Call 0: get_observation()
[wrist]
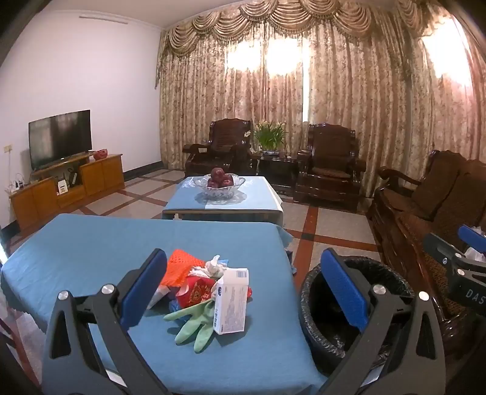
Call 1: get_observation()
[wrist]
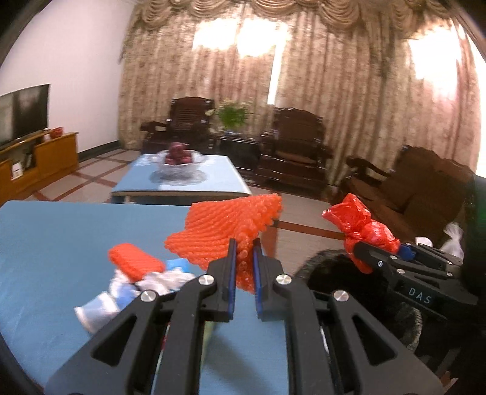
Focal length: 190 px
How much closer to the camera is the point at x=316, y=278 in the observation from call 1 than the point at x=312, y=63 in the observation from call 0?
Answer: 5.8 ft.
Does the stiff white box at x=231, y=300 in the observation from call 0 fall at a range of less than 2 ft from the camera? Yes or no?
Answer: Yes.
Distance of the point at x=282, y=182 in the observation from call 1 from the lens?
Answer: 6.8 ft.
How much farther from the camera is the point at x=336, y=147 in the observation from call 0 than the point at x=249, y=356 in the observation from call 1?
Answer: 6.9 ft.
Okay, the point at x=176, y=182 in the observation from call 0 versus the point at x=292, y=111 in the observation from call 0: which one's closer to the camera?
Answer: The point at x=292, y=111 in the observation from call 0.
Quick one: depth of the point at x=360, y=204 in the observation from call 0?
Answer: 7.0 ft.
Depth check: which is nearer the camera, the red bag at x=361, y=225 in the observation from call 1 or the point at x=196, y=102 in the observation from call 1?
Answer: The red bag at x=361, y=225 in the observation from call 1.
